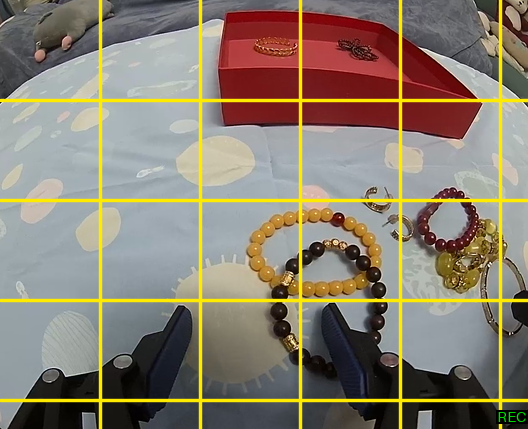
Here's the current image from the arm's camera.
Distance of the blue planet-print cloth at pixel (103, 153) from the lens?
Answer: Approx. 186 millimetres
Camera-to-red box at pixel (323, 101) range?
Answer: Approx. 184 millimetres
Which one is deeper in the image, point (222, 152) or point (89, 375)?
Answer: Point (222, 152)
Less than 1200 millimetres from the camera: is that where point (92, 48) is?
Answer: Yes
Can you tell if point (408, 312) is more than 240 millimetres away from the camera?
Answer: No
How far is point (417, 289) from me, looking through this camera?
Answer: Approx. 127 millimetres
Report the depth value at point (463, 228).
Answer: Approx. 151 millimetres
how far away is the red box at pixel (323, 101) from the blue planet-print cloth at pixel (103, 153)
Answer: Approx. 178 millimetres
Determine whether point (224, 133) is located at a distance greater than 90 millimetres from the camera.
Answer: Yes
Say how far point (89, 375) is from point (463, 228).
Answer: Approx. 225 millimetres
